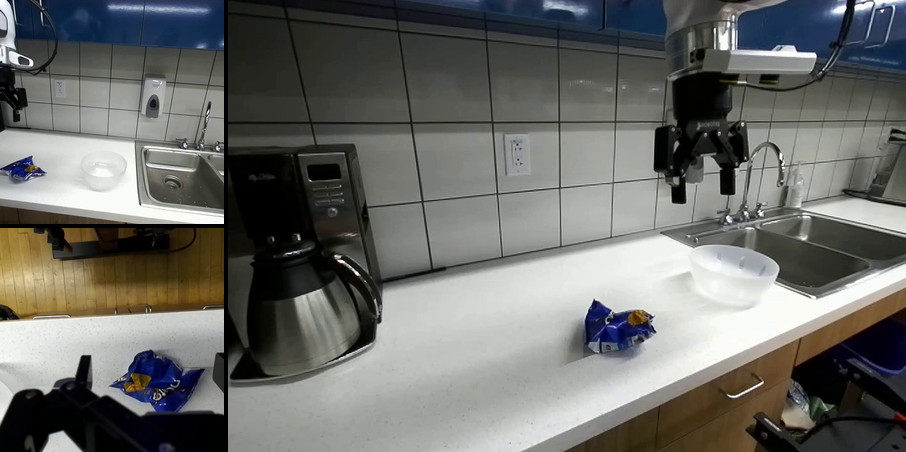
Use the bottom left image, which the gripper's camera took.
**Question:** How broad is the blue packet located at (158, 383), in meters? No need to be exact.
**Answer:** Around 0.13 m

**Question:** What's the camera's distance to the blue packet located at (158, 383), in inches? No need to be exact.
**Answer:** Around 17 in

